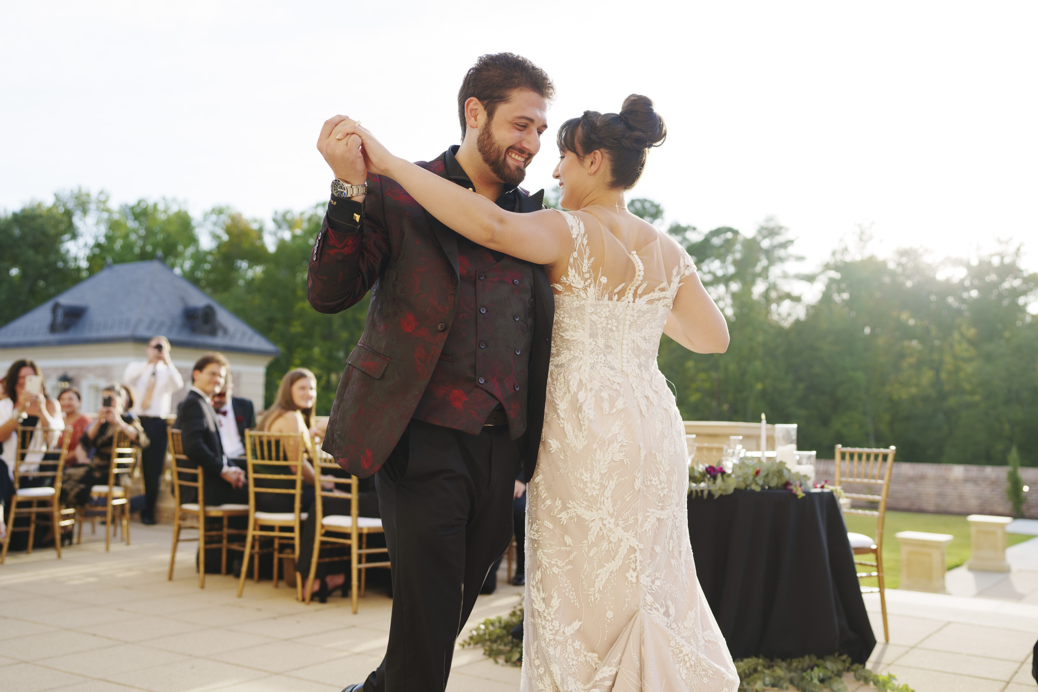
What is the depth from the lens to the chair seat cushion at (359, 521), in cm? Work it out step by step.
Edges: (321, 522), (381, 526)
True size across the line of sight ~ 39.3 cm
Size in the image = sqrt((381 - 321)**2 + (526 - 522)**2) = 60 px
Focal length ~ 840 px
Distance from the camera = focal length * true size / size in the image = 840 * 39.3 / 60 = 550.2 cm
